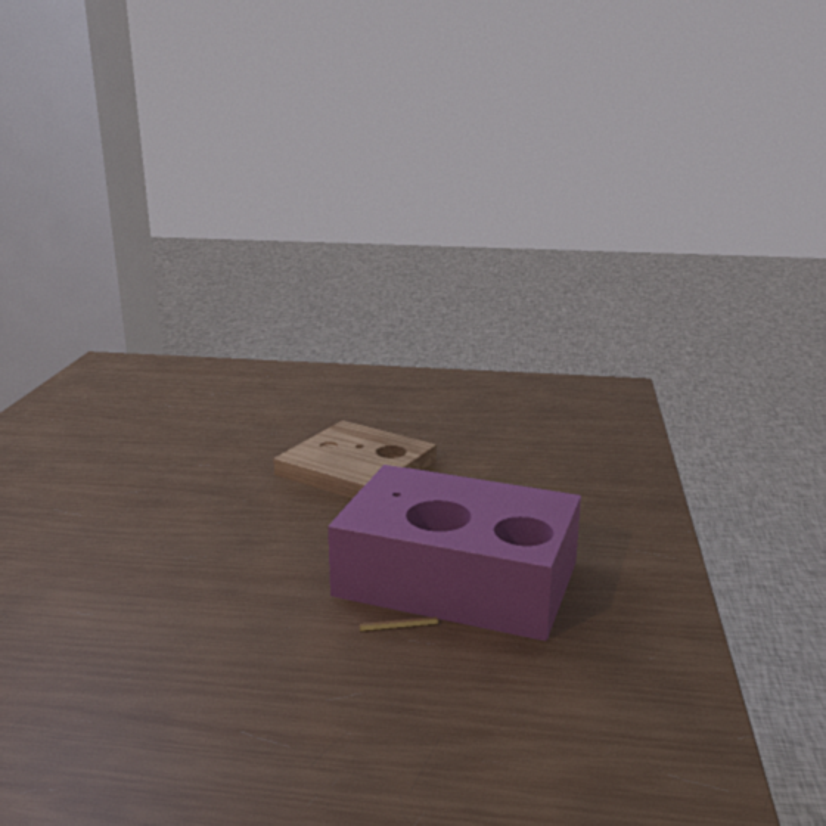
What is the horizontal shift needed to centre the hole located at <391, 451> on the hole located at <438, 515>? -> 9 inches
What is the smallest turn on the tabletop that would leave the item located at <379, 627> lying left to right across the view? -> 9°
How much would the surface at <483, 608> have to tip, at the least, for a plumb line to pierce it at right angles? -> 90°
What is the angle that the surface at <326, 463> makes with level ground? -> 0°
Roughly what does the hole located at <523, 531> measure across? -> 2 inches
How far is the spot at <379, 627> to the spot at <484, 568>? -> 4 inches
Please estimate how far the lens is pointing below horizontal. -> 22°
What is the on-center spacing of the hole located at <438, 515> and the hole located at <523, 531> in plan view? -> 3 inches
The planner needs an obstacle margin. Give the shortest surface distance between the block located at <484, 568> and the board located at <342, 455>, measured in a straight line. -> 2 inches
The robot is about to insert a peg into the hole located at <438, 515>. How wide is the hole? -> 2 inches
